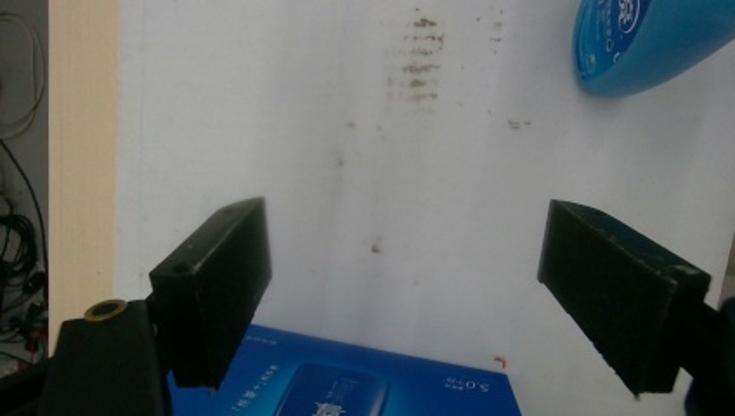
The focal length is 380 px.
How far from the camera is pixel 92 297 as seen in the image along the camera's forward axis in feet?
1.251

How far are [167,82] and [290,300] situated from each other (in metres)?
0.218

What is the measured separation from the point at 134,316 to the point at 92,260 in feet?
1.289

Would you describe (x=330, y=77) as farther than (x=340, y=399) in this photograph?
Yes

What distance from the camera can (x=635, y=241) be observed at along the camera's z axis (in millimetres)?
77

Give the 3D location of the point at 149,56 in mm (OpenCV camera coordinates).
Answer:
(-190, -132, 325)

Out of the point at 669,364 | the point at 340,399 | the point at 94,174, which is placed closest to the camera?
the point at 669,364

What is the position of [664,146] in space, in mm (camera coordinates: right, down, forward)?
(213, -45, 268)

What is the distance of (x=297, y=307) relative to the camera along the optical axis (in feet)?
1.067

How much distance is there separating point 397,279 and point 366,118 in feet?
0.435

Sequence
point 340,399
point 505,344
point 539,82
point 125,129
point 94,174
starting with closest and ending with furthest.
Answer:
point 340,399, point 539,82, point 505,344, point 125,129, point 94,174

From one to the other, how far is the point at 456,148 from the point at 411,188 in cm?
4.6

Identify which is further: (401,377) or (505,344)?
(505,344)

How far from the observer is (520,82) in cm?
27.9

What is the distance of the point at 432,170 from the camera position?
0.296m

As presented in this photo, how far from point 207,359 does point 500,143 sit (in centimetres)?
26.2

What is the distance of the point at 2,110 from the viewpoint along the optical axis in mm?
1160

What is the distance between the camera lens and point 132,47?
32.7 centimetres

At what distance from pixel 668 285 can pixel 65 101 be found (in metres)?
0.473

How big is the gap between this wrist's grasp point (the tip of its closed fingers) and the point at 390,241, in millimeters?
194

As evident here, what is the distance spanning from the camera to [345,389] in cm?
25.3

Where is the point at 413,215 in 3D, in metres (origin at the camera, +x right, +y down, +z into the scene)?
(0.036, 0.006, 0.301)

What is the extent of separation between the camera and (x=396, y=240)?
30.5 centimetres

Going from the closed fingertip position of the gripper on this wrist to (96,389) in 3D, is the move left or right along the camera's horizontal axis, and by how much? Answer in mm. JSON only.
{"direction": "left", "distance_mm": 47}

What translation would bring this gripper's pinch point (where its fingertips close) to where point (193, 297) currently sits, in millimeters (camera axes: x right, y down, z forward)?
(-42, 9, -45)

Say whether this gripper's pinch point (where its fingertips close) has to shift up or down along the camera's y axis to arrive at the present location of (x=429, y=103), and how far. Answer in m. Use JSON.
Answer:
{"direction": "up", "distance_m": 0.089}

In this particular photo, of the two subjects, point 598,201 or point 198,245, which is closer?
point 198,245
